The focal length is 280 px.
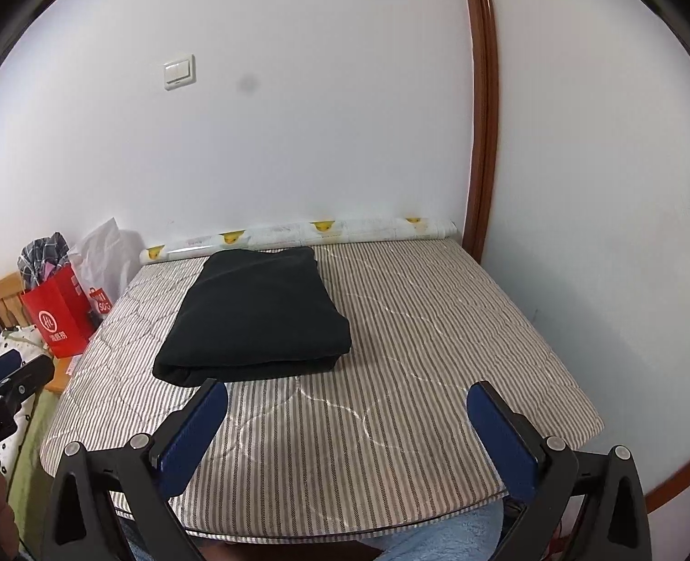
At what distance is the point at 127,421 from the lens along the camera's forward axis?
304 millimetres

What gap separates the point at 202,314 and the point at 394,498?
0.39 meters

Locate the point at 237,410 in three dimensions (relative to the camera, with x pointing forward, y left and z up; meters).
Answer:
(0.349, 0.153, -0.181)

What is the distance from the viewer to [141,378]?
37.7cm

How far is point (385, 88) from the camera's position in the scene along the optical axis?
0.60 m

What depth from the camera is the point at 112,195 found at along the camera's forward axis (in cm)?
55.9

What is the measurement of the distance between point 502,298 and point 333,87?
645 mm

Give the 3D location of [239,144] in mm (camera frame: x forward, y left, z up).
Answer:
(612, 260, 341)

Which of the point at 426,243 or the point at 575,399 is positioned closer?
the point at 575,399

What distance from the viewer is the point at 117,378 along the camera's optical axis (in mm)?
369

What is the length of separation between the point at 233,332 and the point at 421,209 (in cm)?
62.8

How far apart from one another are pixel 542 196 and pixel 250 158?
720 mm

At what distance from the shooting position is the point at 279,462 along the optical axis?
0.942ft

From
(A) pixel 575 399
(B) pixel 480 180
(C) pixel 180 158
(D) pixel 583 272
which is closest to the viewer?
(A) pixel 575 399

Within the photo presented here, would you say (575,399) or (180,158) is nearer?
(575,399)

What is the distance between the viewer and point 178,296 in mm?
575

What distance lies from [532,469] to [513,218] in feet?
2.49

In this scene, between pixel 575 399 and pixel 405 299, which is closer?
pixel 575 399

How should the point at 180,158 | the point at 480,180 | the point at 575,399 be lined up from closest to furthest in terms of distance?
the point at 575,399 → the point at 180,158 → the point at 480,180

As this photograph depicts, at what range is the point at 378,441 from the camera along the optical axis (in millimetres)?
316

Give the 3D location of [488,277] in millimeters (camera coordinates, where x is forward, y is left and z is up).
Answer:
(647, -359, 12)

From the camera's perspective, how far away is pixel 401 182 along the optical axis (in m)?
0.74

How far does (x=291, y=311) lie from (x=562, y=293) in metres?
0.58
